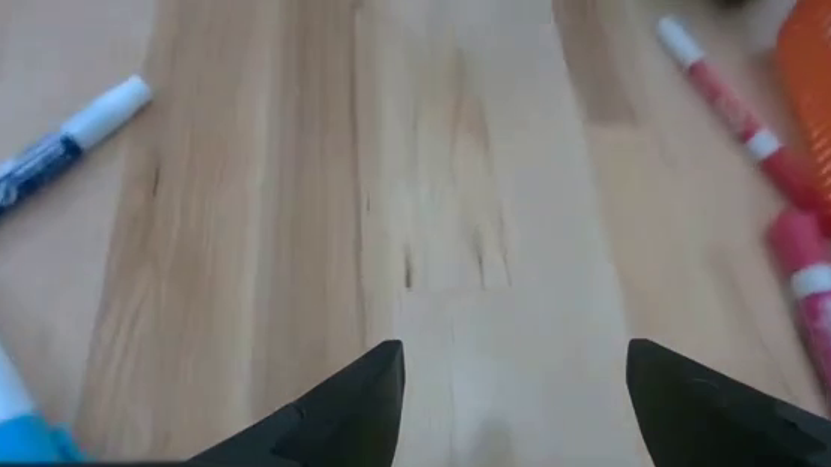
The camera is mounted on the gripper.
How far is the pink cap located at x=794, y=237 displaced sideways from the gripper fingers? Give it in inches. Format: JSON Use signs: + is left. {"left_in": -5}
The pink cap located at x=794, y=237 — how far ahead of the fingertips along the approach axis? Give it in inches. Format: JSON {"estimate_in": 4}
